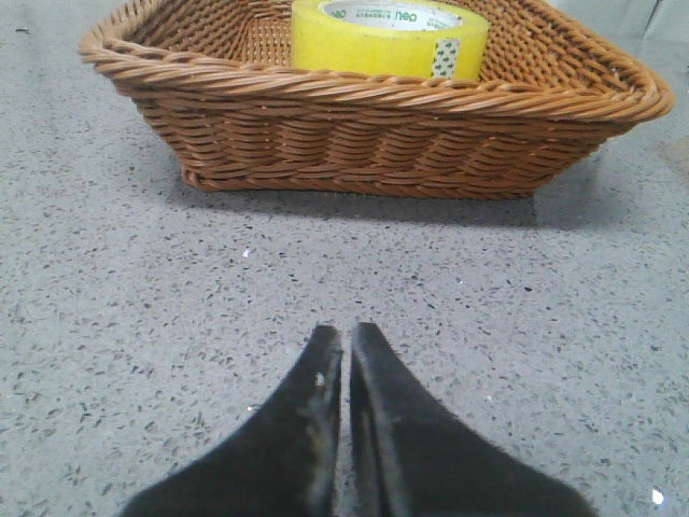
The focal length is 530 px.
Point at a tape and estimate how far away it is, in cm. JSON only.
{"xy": [388, 37], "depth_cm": 25.4}
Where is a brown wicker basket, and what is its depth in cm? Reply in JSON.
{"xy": [366, 120], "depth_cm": 20.7}
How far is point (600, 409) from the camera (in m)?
0.166
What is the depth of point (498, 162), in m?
0.233
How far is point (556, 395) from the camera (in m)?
0.169
